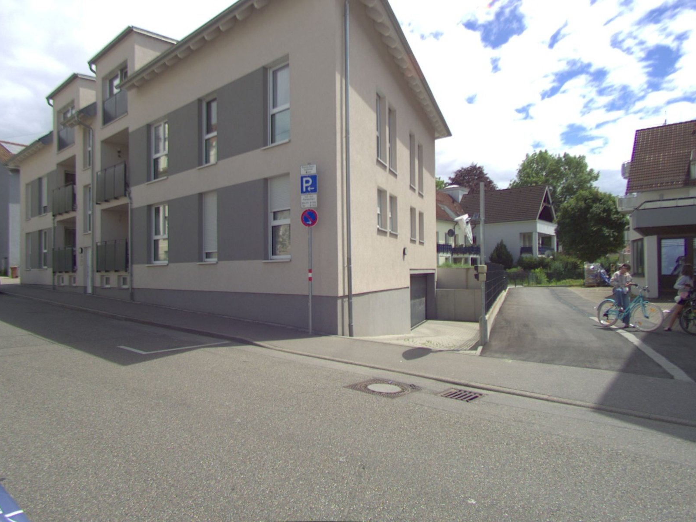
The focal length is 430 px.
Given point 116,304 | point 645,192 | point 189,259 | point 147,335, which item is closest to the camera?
point 147,335

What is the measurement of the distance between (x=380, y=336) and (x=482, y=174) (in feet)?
245

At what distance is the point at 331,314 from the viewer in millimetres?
9798

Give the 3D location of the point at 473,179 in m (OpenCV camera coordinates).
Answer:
(22.60, -14.36, 79.97)

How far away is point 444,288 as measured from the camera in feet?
72.1

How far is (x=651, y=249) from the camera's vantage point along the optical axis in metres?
18.8

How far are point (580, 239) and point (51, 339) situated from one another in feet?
147

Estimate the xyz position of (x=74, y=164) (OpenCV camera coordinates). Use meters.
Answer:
(-14.01, -4.81, 21.44)

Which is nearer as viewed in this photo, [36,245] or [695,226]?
[695,226]

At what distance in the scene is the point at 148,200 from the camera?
1528cm

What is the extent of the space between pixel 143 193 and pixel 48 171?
36.9 feet

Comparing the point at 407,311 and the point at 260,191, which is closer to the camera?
the point at 260,191

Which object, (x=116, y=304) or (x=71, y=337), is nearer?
(x=71, y=337)

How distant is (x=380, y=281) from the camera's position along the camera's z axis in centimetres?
1267

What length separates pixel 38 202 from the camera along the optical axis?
77.2 ft

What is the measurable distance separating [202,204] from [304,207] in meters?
5.03

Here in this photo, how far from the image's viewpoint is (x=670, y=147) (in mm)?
35229

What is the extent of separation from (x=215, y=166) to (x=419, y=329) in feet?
34.4

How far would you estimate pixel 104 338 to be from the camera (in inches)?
371

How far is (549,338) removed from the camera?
8.42 metres

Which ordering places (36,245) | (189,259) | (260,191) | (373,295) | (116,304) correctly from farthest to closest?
(36,245) → (116,304) → (189,259) → (373,295) → (260,191)

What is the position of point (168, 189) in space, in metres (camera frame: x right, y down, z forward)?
(-6.10, -2.34, 14.38)

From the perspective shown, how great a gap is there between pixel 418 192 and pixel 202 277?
9411 mm
